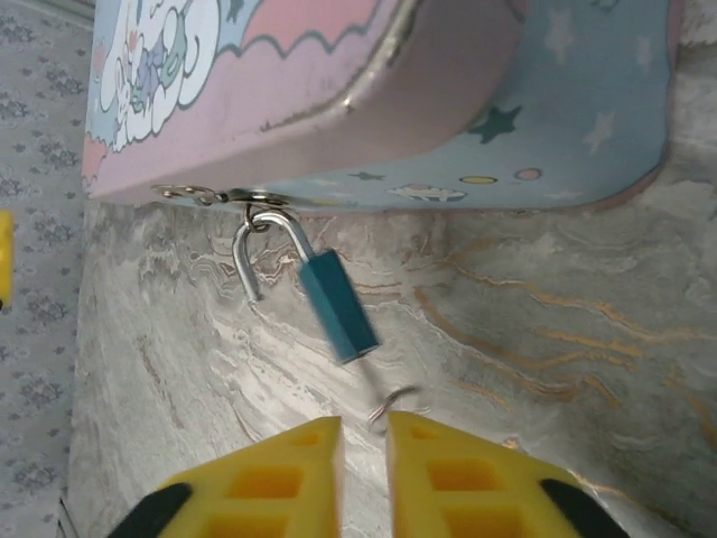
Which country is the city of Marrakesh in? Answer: Marrakesh is in Morocco.
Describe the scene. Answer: A pink and blue box with stars and cartoon art sits on a grey marbled surface, with an open teal padlock hanging from its latch. Yellow gripper fingers reach in from the bottom edge, near a metal ring by the lock. A grey floral-patterned surface is visible on the left.
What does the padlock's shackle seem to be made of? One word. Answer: Metal
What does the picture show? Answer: Yellow gripper fingers are near an open teal padlock hanging from the latch of a pastel cartoon box.
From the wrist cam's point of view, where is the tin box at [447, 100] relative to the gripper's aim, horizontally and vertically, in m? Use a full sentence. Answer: The planar move that aligns the end effector with the tin box at [447, 100] is 0.009 m to the right and 0.069 m up.
